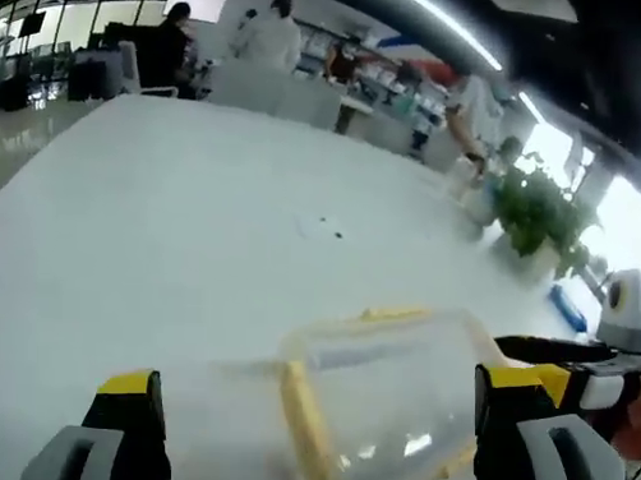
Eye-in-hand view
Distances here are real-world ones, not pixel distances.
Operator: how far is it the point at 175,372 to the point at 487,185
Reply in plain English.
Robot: About 33.4 inches.
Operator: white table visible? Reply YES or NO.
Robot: YES
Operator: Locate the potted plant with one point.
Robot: 529,207
